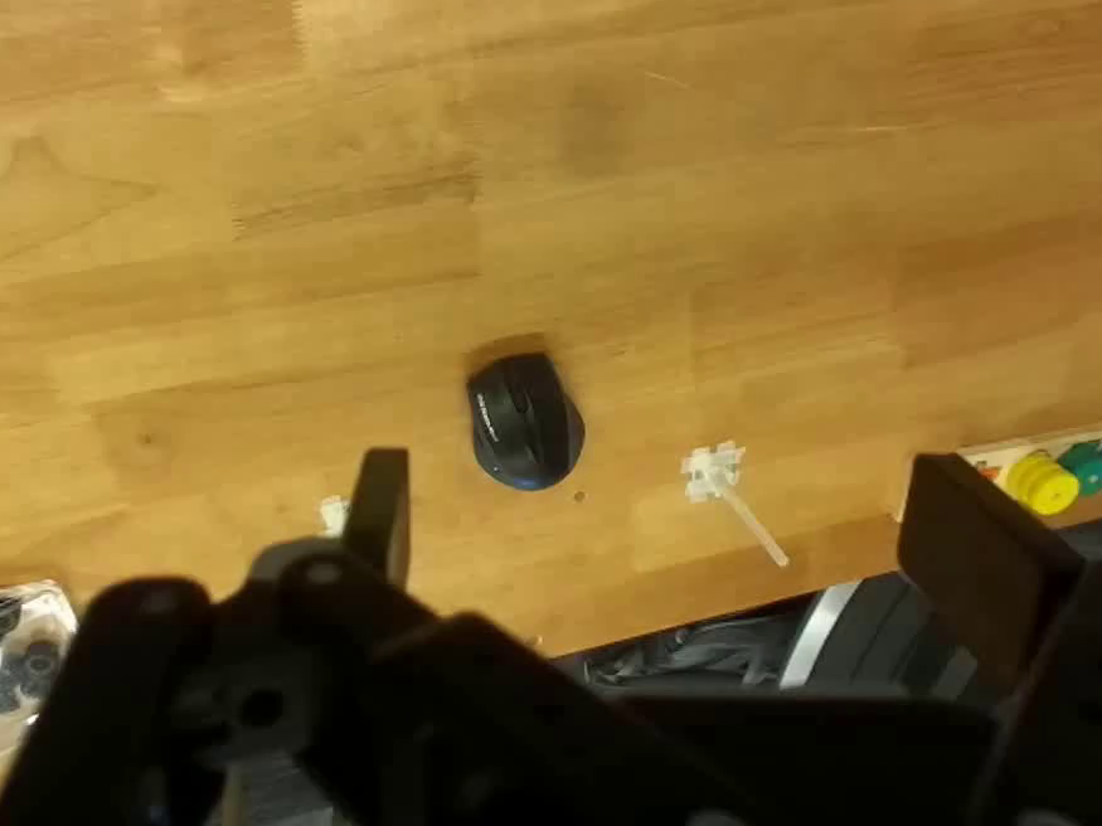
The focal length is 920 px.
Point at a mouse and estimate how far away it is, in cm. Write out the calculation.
Location: (524, 422)
Edges: (470, 431), (579, 413)
Span in the image = √((579 - 470)² + (431 - 413)²) = 110 px
Actual span ≈ 6.9 cm
Depth = focal length · actual span / span in the image = 920 · 6.9 / 110 = 57.7 cm
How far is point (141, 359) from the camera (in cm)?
51.3
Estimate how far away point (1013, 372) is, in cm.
68.0
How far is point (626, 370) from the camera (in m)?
0.59
